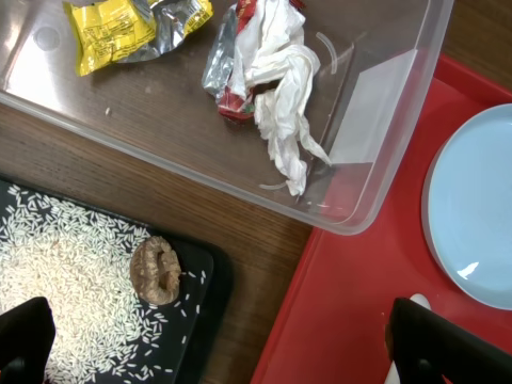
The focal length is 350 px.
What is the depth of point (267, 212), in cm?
29.6
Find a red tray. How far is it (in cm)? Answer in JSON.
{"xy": [366, 268], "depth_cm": 30.8}
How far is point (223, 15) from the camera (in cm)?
29.0
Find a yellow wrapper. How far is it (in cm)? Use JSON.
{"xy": [114, 28], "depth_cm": 25.1}
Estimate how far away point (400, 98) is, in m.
0.219
